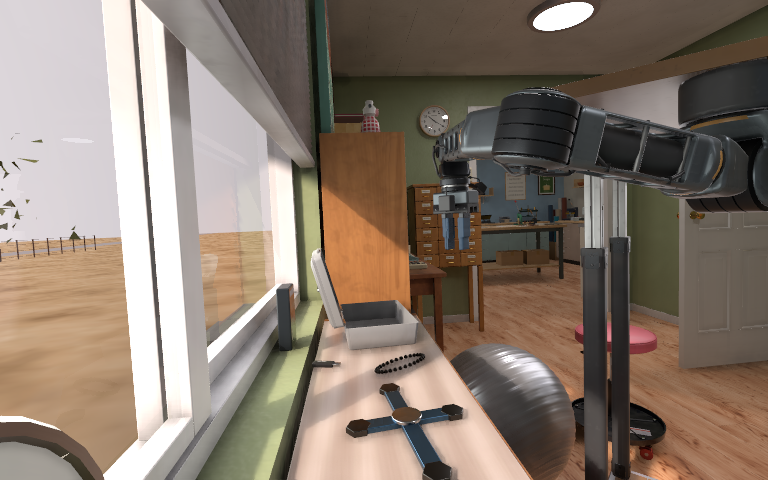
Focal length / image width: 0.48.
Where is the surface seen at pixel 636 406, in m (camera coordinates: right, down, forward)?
(1.272, 0.838, 1.912)

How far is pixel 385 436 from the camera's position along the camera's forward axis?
1.688ft

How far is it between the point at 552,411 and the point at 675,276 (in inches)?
118.05

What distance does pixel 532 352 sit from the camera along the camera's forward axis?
9.629 ft

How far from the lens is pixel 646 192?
375.5 cm

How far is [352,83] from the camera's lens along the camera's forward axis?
3.62 m

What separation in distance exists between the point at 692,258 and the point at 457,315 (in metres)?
1.97

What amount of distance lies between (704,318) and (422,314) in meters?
2.01

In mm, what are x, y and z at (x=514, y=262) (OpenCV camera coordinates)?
(2121, 366, 6170)

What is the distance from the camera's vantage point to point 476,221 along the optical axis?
134.98 inches

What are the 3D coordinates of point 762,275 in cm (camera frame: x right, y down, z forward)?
(254.3, 23.9, 255.1)

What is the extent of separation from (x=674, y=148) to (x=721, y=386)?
2.54 metres

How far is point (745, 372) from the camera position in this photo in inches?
95.93

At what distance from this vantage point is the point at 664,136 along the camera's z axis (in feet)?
1.92

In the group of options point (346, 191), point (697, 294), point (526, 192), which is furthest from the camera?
point (526, 192)

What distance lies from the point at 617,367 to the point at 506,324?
244.0cm

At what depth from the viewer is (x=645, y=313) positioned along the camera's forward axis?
12.555ft

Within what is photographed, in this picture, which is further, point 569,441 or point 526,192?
point 526,192

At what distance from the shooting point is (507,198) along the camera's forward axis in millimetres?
8547

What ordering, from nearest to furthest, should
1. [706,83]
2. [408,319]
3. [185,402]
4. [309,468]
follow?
[185,402], [309,468], [706,83], [408,319]

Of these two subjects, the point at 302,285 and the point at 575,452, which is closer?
the point at 302,285

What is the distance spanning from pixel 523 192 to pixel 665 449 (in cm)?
740.5

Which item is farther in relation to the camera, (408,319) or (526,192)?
(526,192)
